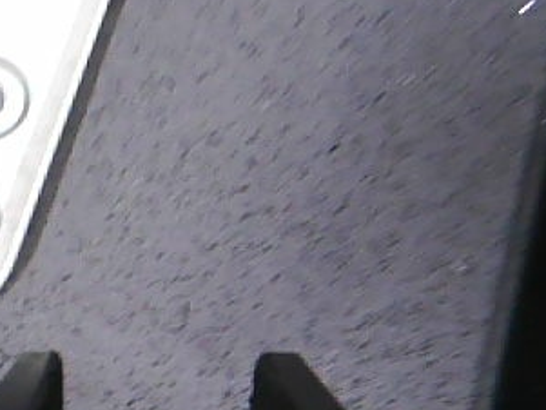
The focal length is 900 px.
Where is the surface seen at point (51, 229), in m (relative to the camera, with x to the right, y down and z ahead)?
(-0.084, 0.010, 0.334)

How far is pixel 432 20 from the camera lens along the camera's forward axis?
381 millimetres

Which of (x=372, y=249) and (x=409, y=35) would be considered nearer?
(x=372, y=249)

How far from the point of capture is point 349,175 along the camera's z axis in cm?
35.6

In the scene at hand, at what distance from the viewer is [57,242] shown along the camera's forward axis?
33.3 centimetres

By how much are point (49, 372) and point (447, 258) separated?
25.9 centimetres

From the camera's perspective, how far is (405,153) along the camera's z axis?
1.186 ft

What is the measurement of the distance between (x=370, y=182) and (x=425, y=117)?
1.43 inches

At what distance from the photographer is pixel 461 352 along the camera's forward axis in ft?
1.12

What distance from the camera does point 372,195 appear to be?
355 mm

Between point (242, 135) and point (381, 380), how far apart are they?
0.11 meters

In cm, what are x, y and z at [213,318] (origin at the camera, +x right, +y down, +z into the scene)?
(-2.2, 4.2, 33.2)

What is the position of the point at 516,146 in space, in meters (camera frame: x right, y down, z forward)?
(0.094, -0.023, 0.368)

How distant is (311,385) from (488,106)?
0.28 metres

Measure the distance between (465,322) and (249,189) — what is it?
9.3 centimetres

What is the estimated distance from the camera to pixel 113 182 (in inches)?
13.49

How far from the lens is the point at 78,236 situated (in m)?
0.34

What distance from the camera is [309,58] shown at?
369mm

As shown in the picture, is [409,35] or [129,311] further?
[409,35]

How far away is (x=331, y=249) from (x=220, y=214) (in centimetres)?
4.4

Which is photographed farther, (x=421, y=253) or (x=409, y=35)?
(x=409, y=35)
